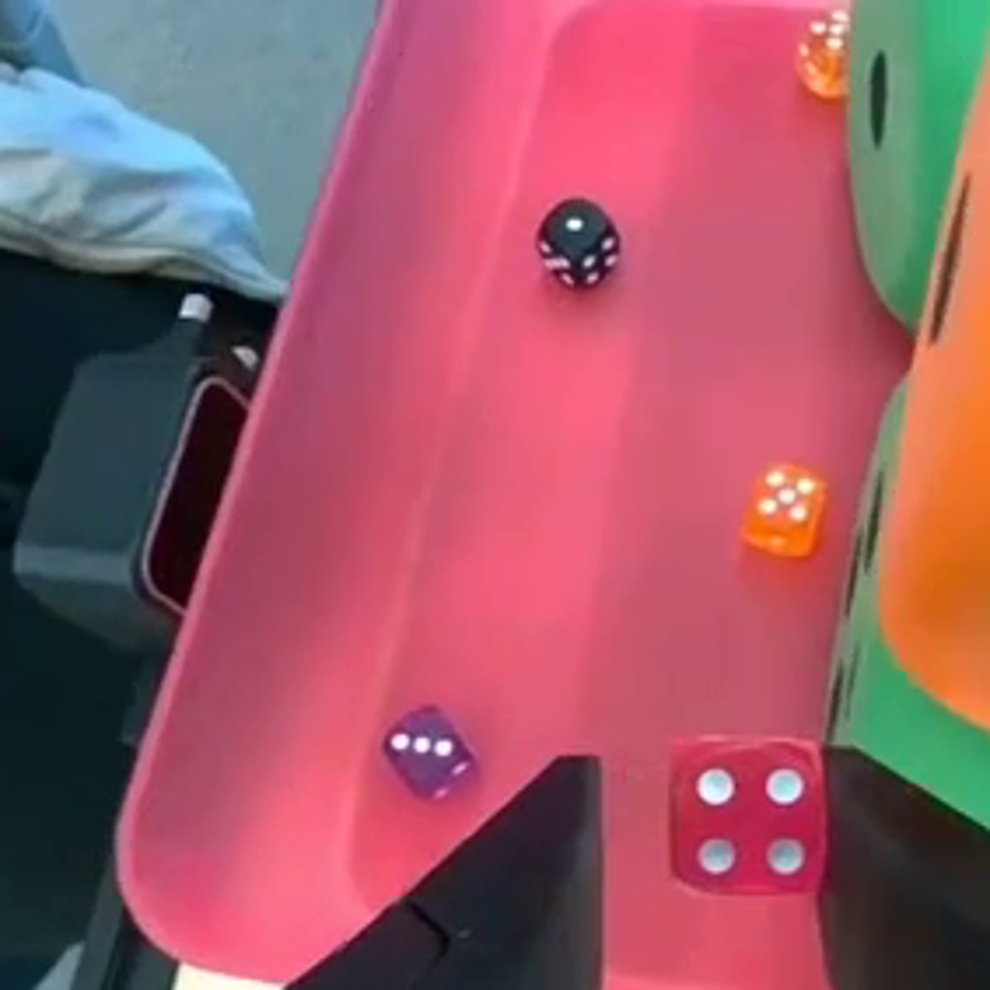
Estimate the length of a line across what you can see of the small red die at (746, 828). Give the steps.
Actual span: about 1.4 cm
Opposite edges: (746, 739), (746, 893)
Span in pixels = 893 - 739 = 154 px
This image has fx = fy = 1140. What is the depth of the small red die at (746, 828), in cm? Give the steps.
Depth = focal length * actual span / span in pixels = 1140 * 1.4 / 154 = 10.4 cm
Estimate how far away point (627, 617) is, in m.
0.23
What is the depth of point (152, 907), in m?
0.16
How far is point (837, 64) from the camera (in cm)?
26.0
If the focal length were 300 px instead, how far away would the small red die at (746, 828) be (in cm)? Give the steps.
Depth = focal length * actual span / span in pixels = 300 * 1.4 / 154 = 2.7 cm
